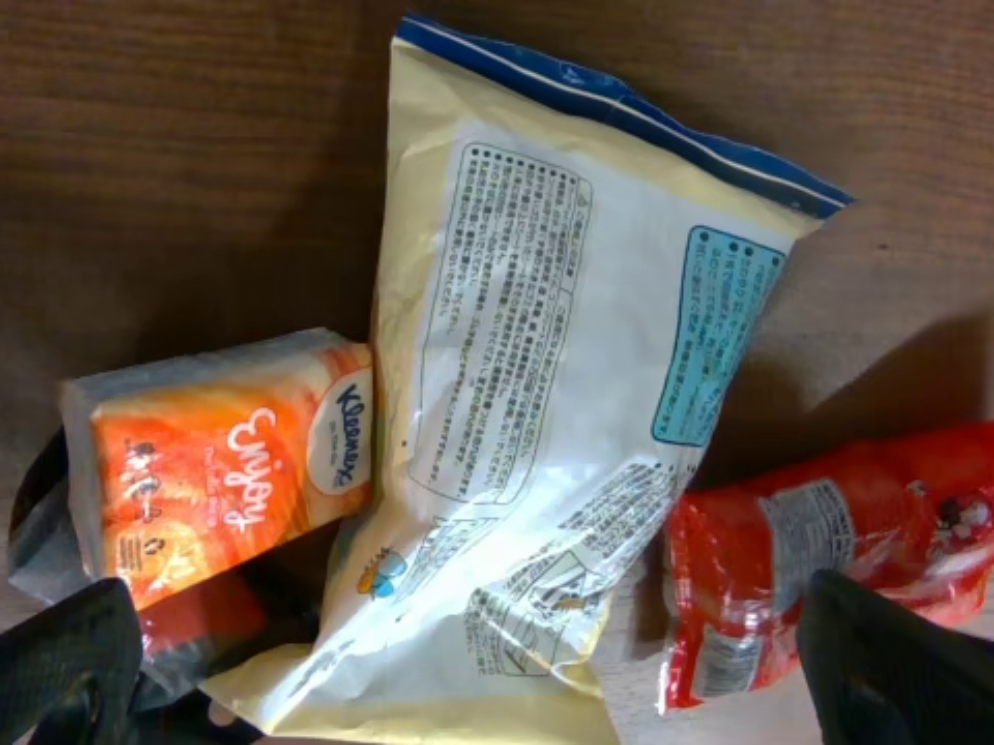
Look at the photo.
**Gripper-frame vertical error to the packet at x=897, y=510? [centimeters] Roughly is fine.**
down by 7

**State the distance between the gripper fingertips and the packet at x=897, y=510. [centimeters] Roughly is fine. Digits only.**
20

